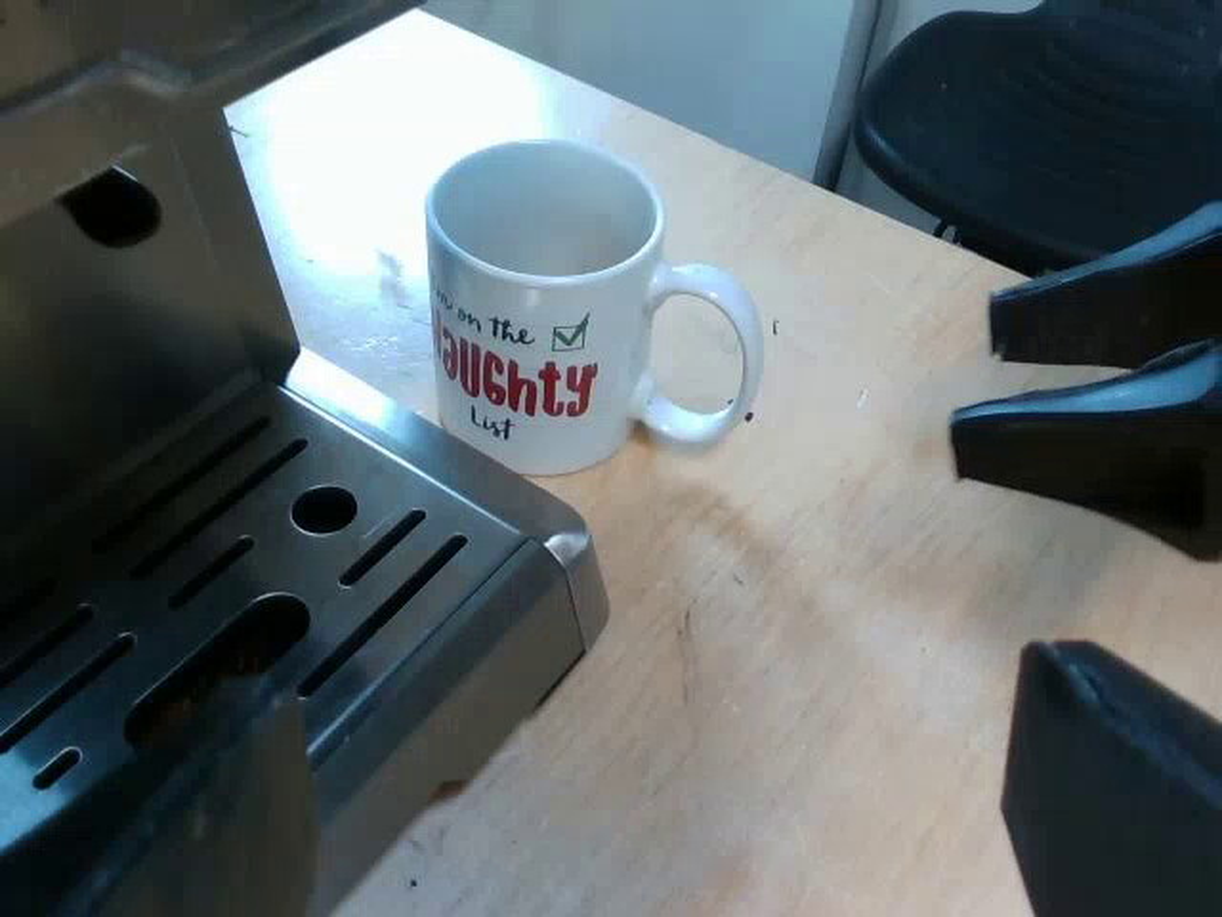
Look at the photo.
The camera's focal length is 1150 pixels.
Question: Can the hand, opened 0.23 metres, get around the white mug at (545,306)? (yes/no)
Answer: yes

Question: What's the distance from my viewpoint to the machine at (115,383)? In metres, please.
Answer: 0.328 metres

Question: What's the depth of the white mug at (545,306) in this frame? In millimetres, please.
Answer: 369 millimetres

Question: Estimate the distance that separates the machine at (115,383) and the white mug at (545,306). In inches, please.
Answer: 5.0 inches

